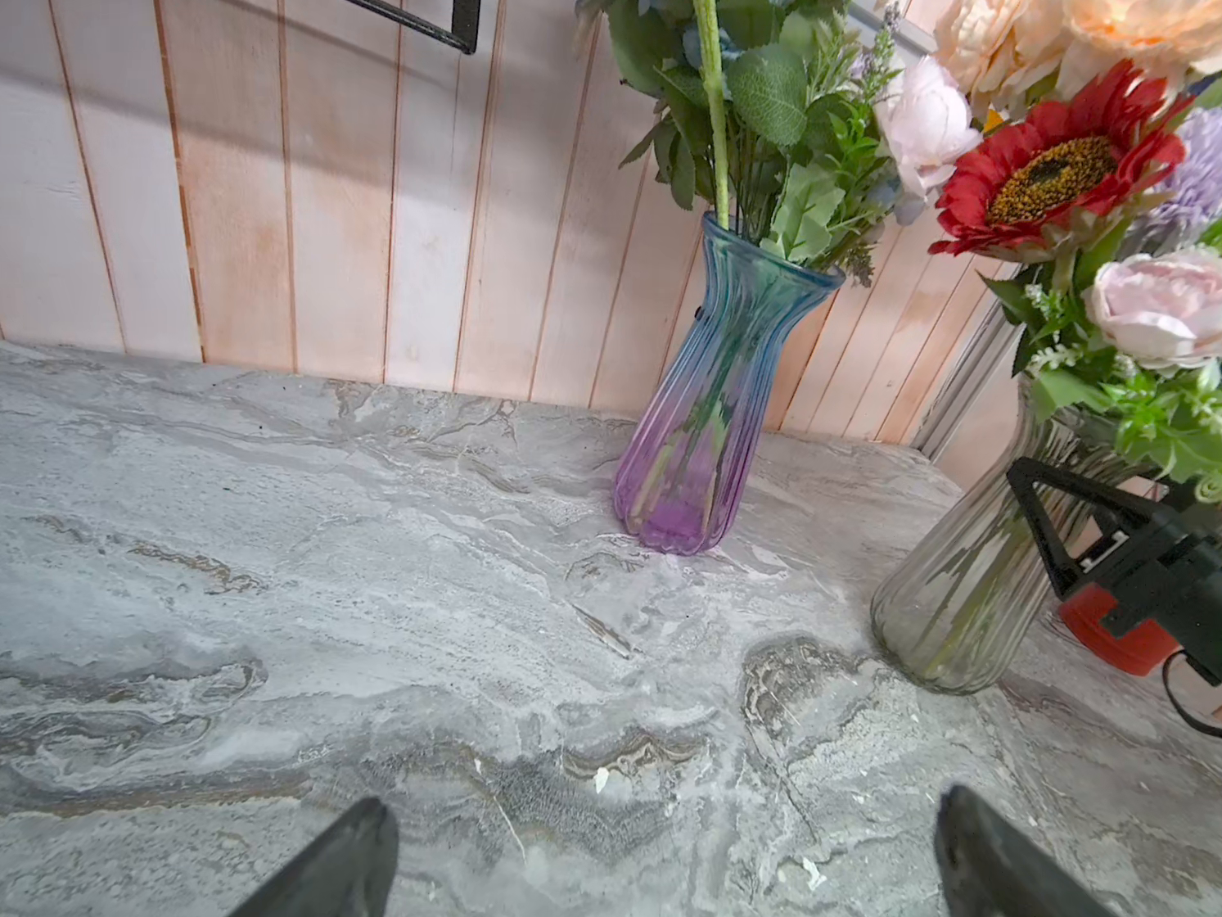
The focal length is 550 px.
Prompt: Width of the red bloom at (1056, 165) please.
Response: 0.060m

